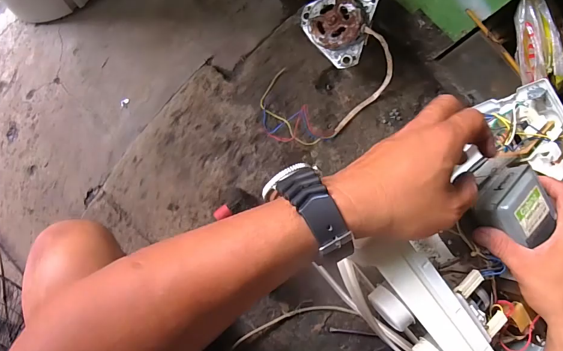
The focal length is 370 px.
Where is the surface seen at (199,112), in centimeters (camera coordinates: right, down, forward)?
(-16.7, -12.9, 73.3)

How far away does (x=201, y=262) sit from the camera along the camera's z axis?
0.656 ft

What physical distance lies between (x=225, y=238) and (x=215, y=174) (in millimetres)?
512

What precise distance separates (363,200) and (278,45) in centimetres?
62.4

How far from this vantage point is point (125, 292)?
18.8cm

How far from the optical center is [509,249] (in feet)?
0.92

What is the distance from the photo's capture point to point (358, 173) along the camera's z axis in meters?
0.23

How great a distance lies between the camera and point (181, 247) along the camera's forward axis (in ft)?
0.69

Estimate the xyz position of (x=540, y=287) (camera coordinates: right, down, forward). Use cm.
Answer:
(22.1, 9.2, 25.0)

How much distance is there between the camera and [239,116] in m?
0.74

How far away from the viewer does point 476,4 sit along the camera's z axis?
526 mm

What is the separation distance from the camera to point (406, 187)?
0.22m

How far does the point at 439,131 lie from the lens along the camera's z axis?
237mm

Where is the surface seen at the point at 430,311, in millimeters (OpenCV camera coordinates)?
(121, 112, 271)

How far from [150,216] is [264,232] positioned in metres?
0.54

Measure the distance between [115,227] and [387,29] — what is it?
2.385ft

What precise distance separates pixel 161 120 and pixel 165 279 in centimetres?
57.8
